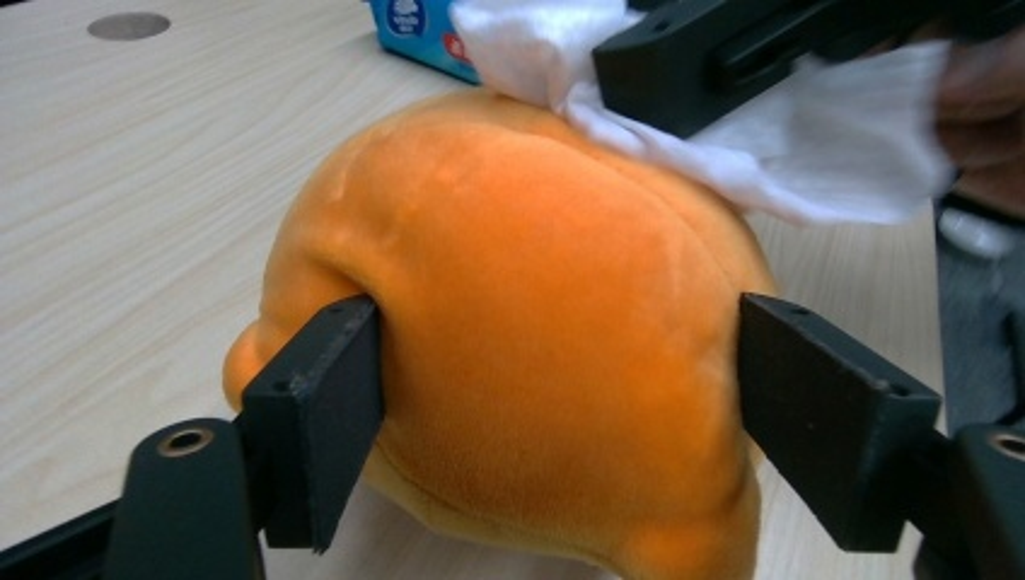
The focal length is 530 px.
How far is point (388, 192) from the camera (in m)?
0.087
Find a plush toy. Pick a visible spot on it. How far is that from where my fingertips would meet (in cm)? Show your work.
Where the fingertips would meet: at (557, 325), depth ≈ 11.4 cm
Plush toy: at (552, 264), depth ≈ 7.9 cm
Ahead = object depth - fingertip depth = 7.9 - 11.4 = -3.5 cm
Right of the fingertips ≈ -0.4 cm
Down from the fingertips ≈ -1.1 cm
Straight-line distance = sqrt(ahead^2 + right^2 + down^2) = sqrt((-3.5)^2 + (-0.4)^2 + (-1.1)^2) = 3.7 cm
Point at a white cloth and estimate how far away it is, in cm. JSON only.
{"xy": [823, 153], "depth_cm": 10.7}
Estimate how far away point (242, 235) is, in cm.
23.1
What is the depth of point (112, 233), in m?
0.225
